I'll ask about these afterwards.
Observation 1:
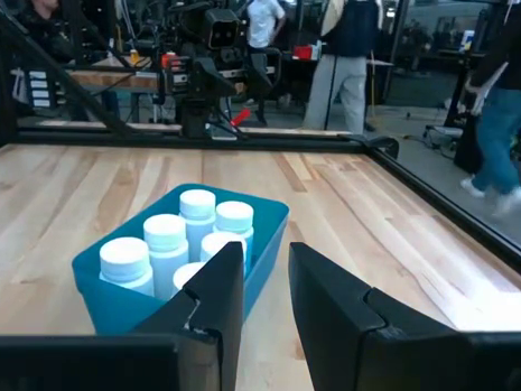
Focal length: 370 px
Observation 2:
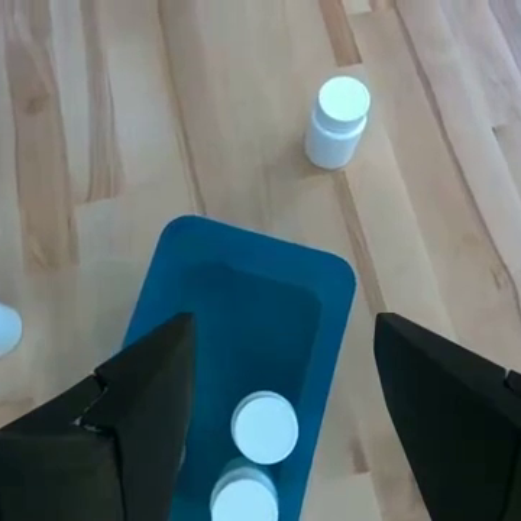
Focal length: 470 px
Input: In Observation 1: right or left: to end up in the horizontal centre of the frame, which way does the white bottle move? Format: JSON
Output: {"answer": "right"}
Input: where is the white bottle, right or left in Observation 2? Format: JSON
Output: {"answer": "right"}
